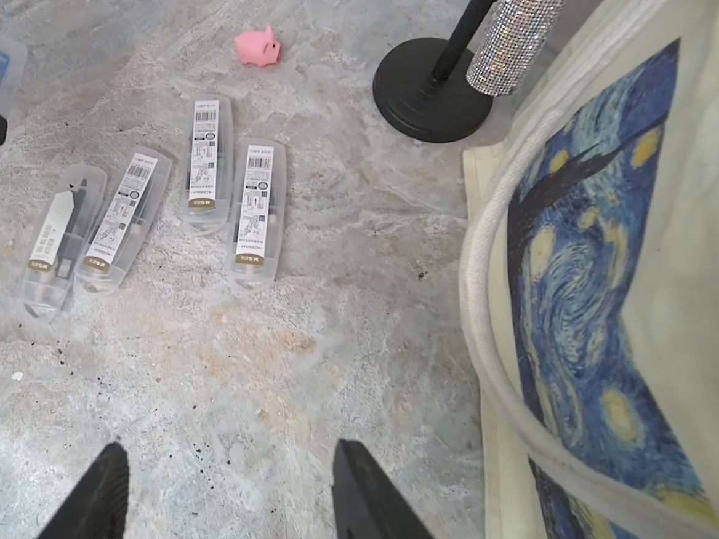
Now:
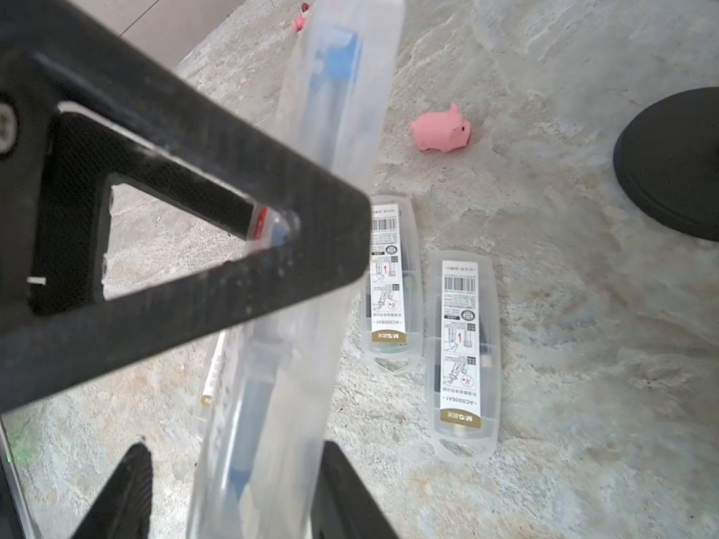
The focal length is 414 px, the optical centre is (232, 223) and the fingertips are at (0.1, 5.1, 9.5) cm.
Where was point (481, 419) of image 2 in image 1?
[264, 259]
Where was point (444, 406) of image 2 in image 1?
[238, 252]
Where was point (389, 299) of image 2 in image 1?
[205, 175]
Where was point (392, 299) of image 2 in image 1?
[207, 174]
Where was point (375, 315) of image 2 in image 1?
[192, 187]
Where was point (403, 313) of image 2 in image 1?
[215, 185]
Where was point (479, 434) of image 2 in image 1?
[262, 270]
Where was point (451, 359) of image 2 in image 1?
[247, 218]
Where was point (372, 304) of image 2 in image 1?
[191, 178]
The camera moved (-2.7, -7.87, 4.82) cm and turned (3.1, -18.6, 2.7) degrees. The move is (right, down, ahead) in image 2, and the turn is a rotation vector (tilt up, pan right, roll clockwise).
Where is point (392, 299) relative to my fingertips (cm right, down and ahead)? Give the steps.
Match in image 1: (207, 174)
Lens distortion: small, but non-square pixels can throw off triangulation
Depth ≈ 33.1 cm
Right of the camera ≈ 12.8 cm
Down from the camera ≈ 5.7 cm
Offset = (right, down, depth) − fingertips = (12.8, 5.7, 33.1) − (0.1, 5.1, 9.5) = (12.7, 0.6, 23.6) cm
Between the fingers? no
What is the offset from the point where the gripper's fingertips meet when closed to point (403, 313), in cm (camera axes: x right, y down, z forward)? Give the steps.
Match in image 1: (215, 185)
Lens distortion: small, but non-square pixels can throw off triangulation
Depth ≈ 32.4 cm
Right of the camera ≈ 13.4 cm
Down from the camera ≈ 6.6 cm
Offset = (right, down, depth) − fingertips = (13.4, 6.6, 32.4) − (0.1, 5.1, 9.5) = (13.3, 1.5, 22.9) cm
Between the fingers? no
